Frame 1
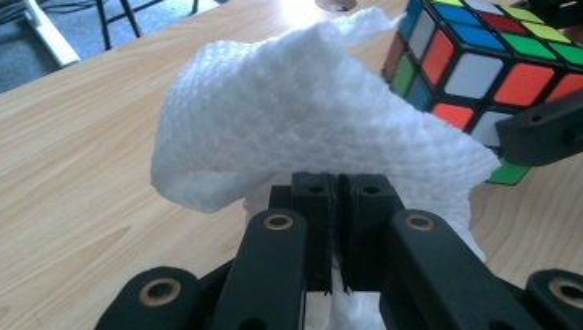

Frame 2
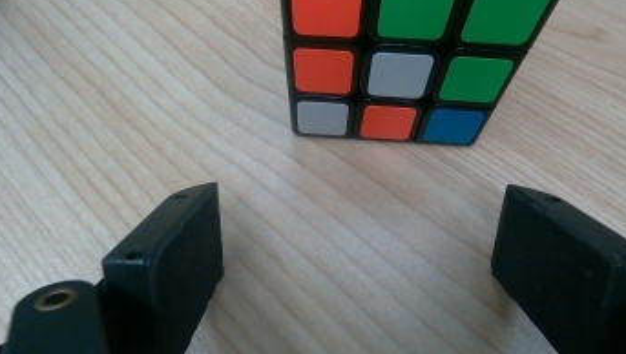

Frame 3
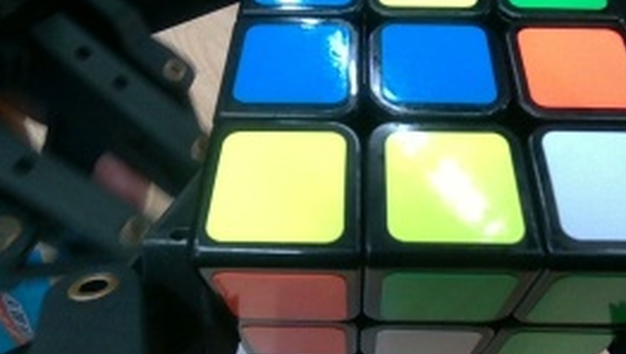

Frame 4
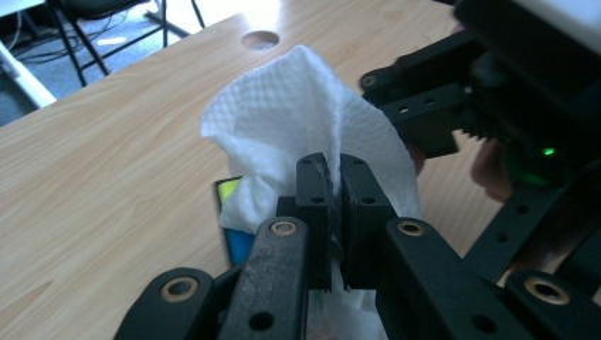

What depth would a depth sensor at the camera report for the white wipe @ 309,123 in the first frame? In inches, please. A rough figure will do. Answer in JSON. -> {"answer_in": 3}
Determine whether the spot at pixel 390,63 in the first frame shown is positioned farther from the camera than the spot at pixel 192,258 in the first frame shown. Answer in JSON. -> {"answer": false}
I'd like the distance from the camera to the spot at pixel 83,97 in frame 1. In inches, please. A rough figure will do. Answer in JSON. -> {"answer_in": 12}
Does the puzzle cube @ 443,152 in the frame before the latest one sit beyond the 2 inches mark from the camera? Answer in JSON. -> {"answer": true}
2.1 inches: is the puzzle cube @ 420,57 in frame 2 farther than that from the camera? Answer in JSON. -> {"answer": true}
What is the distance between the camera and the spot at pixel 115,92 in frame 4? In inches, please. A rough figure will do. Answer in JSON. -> {"answer_in": 13}
